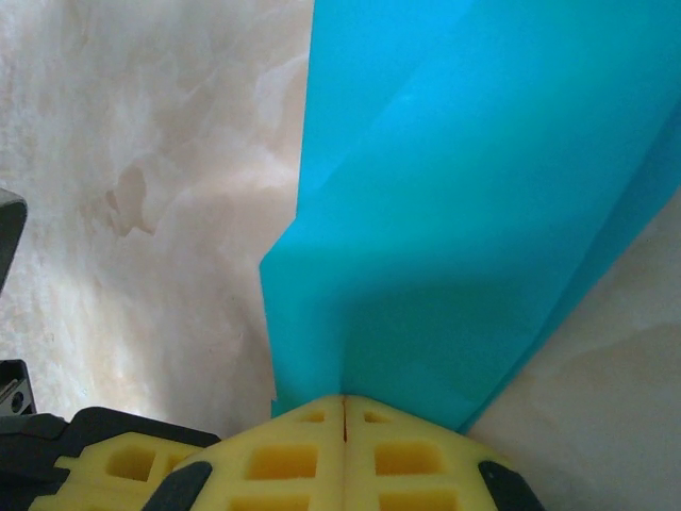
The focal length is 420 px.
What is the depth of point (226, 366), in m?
0.130
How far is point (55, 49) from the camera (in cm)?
20.4
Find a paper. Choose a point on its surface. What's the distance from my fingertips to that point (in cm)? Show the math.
Where the fingertips would meet: pixel (343, 418), depth ≈ 9.3 cm
Paper: pixel (458, 213), depth ≈ 6.8 cm
Ahead = object depth - fingertip depth = 6.8 - 9.3 = -2.5 cm
Right of the fingertips ≈ 1.9 cm
Down from the fingertips ≈ -4.3 cm
Straight-line distance = √(ahead² + right² + down²) = √((-2.5)² + 1.9² + (-4.3)²) = 5.3 cm
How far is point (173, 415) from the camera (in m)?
0.159
